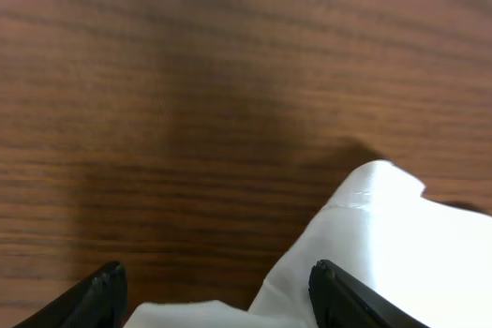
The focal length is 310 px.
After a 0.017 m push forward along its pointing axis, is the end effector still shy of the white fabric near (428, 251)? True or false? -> true
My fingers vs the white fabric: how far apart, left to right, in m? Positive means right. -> +0.088
